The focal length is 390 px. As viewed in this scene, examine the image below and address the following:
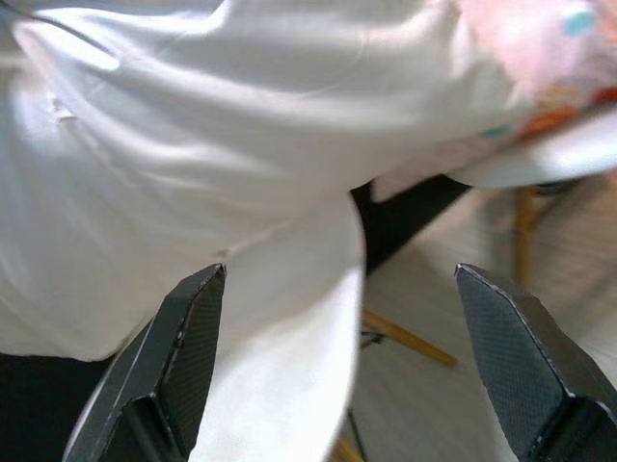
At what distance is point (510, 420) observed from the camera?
0.08 meters

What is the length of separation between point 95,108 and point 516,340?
303mm

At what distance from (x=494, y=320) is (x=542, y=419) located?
0.078ft

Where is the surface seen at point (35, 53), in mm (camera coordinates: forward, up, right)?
(280, 124, -196)

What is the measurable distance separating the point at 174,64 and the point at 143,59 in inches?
0.82

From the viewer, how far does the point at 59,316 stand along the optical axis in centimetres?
36.9

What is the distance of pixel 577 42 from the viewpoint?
1.448 ft

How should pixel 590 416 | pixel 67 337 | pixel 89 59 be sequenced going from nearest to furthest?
pixel 590 416
pixel 89 59
pixel 67 337

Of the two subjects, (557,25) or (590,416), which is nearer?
(590,416)

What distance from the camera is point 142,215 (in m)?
0.32

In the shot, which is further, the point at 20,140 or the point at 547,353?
the point at 20,140

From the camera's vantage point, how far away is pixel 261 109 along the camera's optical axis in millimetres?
279

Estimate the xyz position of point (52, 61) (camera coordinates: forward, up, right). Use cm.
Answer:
(27.7, 11.7, -18.1)

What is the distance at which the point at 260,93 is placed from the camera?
27.8cm

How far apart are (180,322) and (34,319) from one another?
373 millimetres

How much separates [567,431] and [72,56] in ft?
1.08

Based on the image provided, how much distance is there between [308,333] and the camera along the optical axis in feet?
1.30

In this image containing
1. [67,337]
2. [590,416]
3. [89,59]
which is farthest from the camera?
[67,337]

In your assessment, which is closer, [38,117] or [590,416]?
[590,416]

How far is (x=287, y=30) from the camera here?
256 mm

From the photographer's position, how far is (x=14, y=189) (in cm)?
30.3

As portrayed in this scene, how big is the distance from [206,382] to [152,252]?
28.5 centimetres

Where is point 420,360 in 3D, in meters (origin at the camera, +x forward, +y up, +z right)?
(0.941, -0.324, 0.272)
